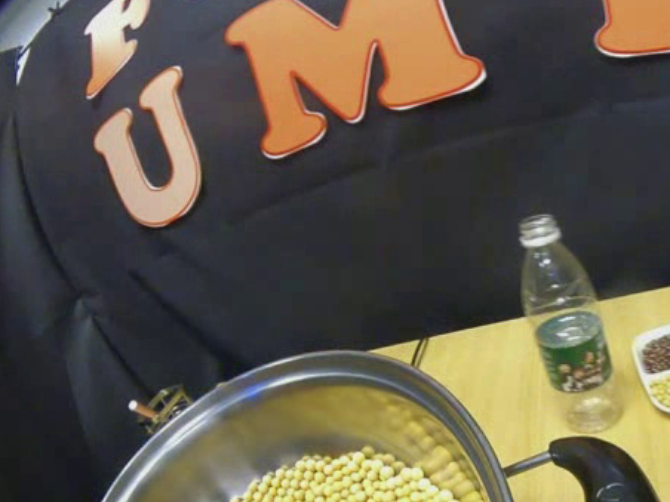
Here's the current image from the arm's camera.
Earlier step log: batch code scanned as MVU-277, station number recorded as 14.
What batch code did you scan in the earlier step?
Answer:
The batch code I scanned was MVU-277.
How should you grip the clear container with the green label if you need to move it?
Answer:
Grip it gently around the middle, since its thin walls could crush, and keep it upright because it has no cap on.
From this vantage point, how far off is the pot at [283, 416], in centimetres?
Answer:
About 26 cm
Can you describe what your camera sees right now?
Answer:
A shiny metal pan with a black handle, holding many round, pale yellow beans, is at the bottom of the view. Behind it, an open clear bottle with a green label and part of a white dish stand on a light wooden table. A black backdrop with large orange letters fills most of the background.
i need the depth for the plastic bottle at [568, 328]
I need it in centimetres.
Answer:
About 33 cm
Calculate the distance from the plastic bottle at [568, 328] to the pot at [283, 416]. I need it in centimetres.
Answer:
About 23 cm
